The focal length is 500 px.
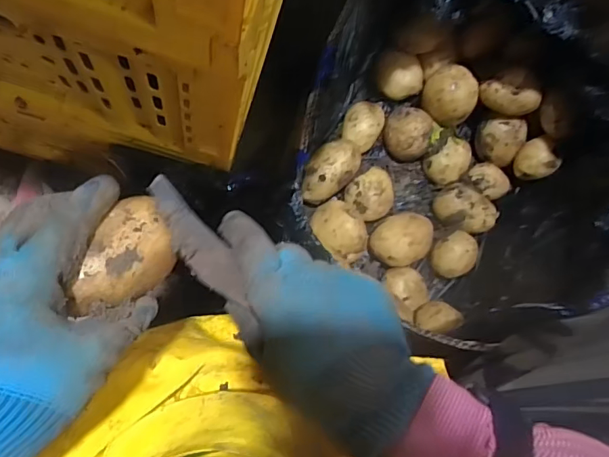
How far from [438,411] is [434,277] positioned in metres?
0.533

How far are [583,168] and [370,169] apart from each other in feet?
0.879

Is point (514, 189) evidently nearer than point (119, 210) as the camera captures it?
No

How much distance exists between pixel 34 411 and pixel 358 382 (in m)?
0.155

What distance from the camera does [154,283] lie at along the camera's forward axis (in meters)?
0.292

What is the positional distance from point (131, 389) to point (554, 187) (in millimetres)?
647

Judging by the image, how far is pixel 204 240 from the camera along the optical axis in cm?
29.6

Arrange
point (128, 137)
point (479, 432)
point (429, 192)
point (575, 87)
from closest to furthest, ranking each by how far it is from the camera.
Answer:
1. point (479, 432)
2. point (128, 137)
3. point (575, 87)
4. point (429, 192)

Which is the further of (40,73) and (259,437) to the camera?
(40,73)

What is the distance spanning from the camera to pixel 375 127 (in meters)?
0.752

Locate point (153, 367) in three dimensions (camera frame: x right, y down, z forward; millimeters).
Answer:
(-114, 104, 358)

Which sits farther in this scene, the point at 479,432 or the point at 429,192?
the point at 429,192

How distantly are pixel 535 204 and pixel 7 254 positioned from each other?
0.721 metres

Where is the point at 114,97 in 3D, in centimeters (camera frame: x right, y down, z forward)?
(-15.4, -10.4, 39.6)

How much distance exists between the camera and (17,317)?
215mm

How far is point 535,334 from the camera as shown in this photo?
383 millimetres

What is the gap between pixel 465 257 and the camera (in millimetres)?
733

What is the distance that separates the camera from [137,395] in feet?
1.091

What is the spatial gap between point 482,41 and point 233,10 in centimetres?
62.3

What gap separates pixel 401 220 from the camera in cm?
70.6

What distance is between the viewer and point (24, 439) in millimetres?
212

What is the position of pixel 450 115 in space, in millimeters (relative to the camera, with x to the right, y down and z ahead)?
(203, -158, 753)

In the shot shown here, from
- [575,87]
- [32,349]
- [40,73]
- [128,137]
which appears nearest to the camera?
[32,349]
